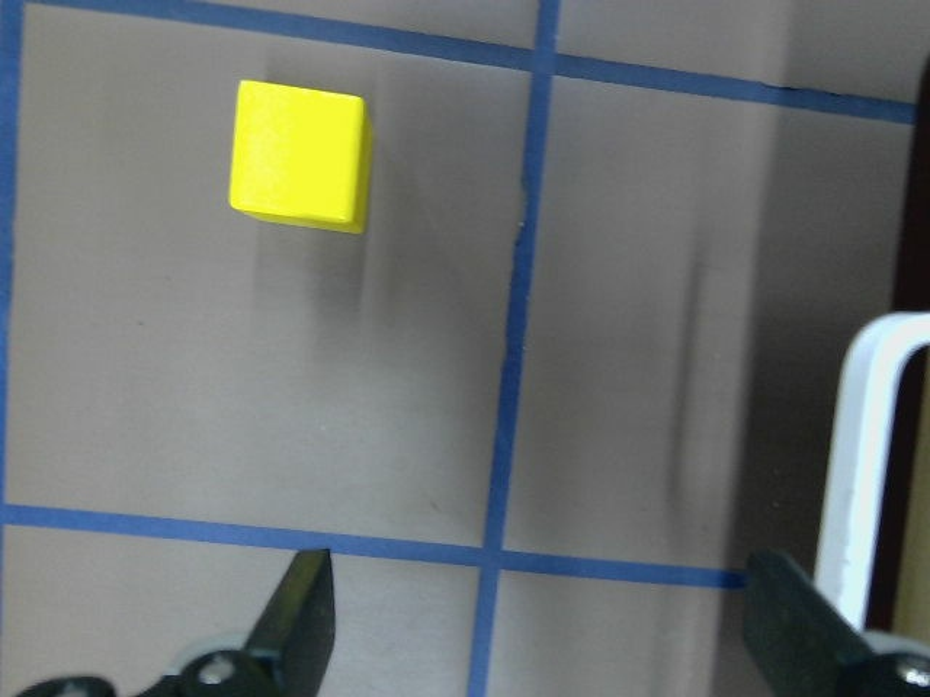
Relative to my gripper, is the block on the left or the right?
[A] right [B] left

[B]

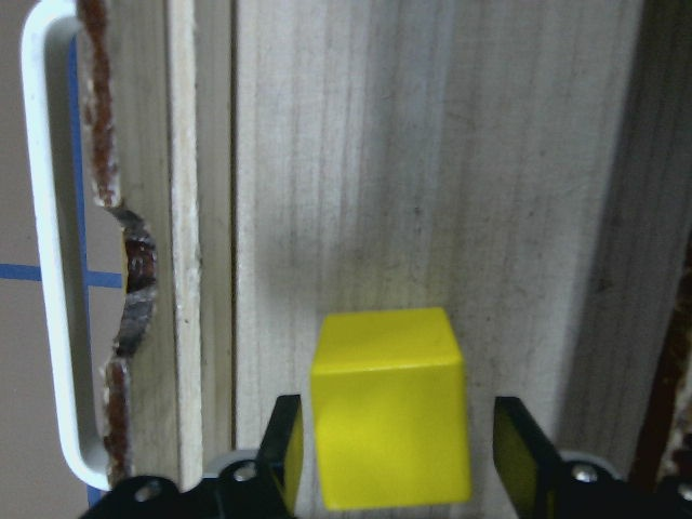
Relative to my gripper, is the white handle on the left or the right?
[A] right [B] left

[B]

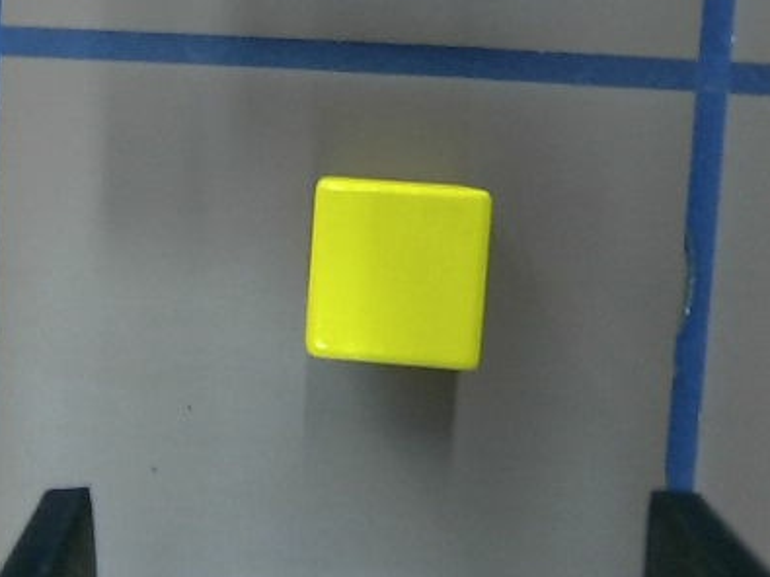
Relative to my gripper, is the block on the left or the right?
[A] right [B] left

[A]

